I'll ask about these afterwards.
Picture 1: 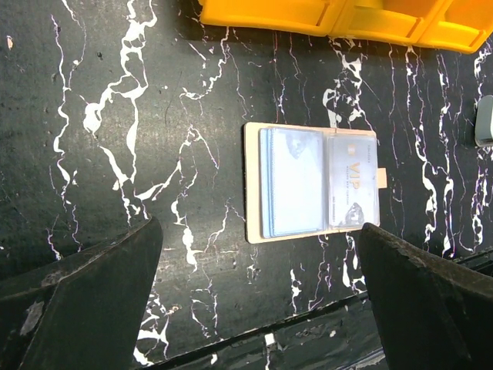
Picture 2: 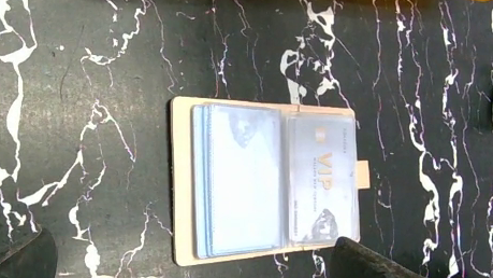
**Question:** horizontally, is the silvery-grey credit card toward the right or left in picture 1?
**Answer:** right

